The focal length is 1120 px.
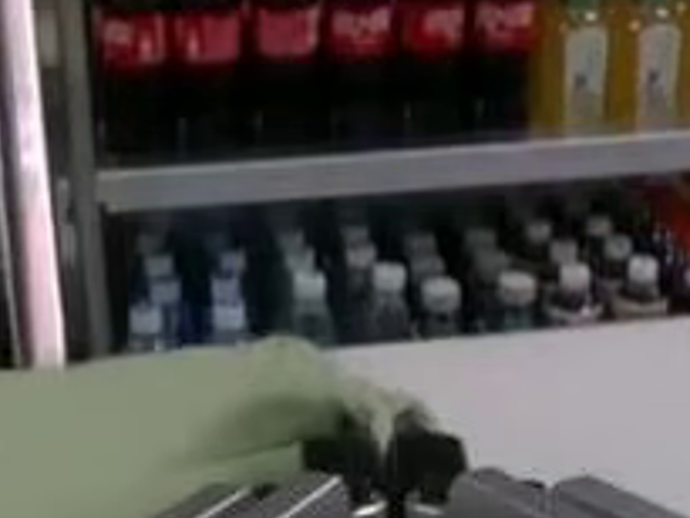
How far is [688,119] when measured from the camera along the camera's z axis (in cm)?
112.2

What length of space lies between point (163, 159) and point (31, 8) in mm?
218

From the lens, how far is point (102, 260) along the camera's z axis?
1045 mm

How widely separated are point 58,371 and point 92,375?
0.057 ft

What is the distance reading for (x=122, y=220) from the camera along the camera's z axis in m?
1.297

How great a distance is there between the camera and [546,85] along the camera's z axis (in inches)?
43.22

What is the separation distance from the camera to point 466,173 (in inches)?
42.43

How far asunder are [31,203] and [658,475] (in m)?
0.609

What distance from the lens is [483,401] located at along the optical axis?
0.507 metres

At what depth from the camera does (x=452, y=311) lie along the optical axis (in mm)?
1136

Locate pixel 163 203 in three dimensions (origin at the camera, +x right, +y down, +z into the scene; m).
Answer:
(-0.170, -0.052, 1.043)

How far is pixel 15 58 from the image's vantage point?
874mm

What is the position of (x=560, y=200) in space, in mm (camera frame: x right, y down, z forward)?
(261, -72, 1350)

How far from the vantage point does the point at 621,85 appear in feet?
3.607

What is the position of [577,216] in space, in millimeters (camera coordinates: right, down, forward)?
(271, -50, 1300)
